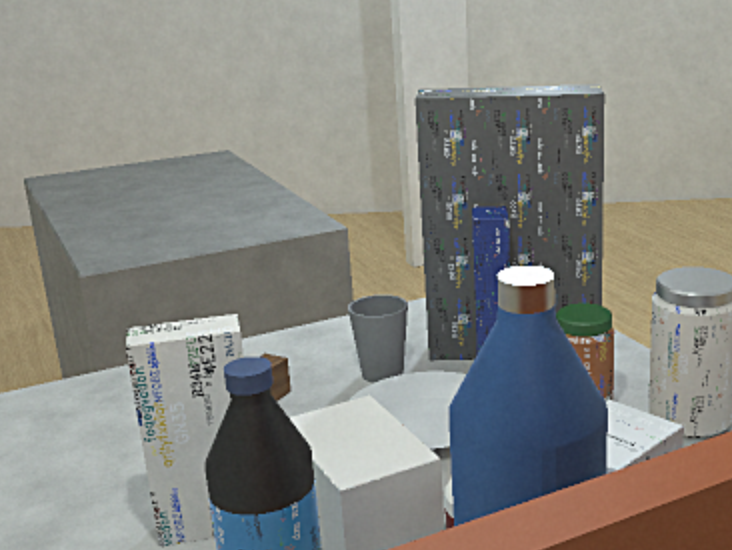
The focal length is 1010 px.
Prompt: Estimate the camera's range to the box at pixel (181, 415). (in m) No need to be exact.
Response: Estimated at 0.83 m.

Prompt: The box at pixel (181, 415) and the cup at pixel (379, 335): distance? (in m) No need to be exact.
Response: Roughly 0.31 m in a straight line.

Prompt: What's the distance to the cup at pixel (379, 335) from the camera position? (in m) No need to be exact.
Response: 1.10 m.

